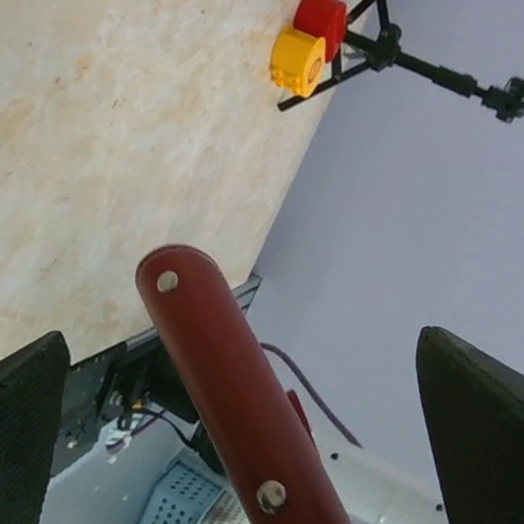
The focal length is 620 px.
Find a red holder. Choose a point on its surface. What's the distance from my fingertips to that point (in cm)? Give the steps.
Where the fingertips would meet: at (245, 341), depth ≈ 14.9 cm
Red holder: at (263, 442), depth ≈ 14.1 cm
Forward = object depth − fingertip depth = 14.1 − 14.9 = -0.8 cm
Right of the fingertips ≈ 0.4 cm
Down from the fingertips ≈ 2.2 cm
Distance = √(forward² + right² + down²) = √((-0.8)² + 0.4² + 2.2²) = 2.4 cm
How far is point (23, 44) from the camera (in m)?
0.252
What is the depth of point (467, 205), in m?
0.781
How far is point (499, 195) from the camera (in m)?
0.766
